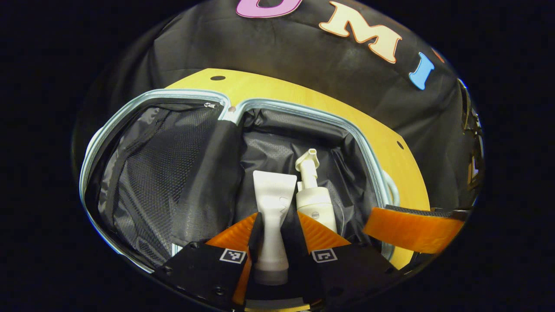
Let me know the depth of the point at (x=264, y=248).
106 mm.
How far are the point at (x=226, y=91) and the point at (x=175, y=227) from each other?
400 mm.
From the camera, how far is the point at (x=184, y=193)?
103 mm.
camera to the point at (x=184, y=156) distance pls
155 mm.
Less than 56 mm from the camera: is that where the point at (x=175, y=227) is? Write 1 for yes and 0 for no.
0
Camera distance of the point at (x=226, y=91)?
347 mm.
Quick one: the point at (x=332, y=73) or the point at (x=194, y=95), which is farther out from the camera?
The point at (x=332, y=73).
